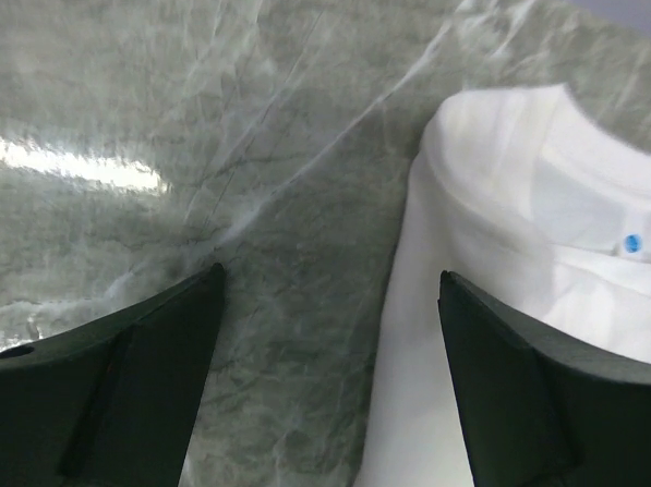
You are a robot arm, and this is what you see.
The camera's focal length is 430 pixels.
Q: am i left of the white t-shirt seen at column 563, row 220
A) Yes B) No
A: A)
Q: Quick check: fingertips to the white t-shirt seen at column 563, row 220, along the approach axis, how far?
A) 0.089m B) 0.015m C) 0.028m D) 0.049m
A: D)
